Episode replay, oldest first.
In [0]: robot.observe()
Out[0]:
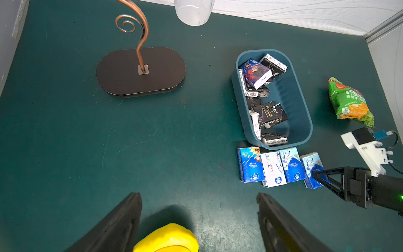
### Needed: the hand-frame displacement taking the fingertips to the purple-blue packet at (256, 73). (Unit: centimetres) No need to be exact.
right by 14, up by 3, forward by 29

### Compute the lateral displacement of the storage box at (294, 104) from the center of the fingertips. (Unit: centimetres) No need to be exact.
right by 25

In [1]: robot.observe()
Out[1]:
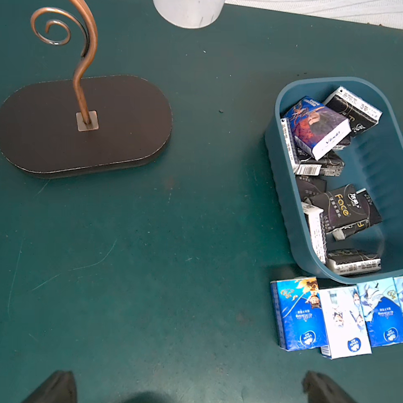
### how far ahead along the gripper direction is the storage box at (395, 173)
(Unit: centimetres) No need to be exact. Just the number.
28

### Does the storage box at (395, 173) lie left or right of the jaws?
right

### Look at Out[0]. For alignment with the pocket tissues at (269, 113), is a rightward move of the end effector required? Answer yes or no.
Yes.

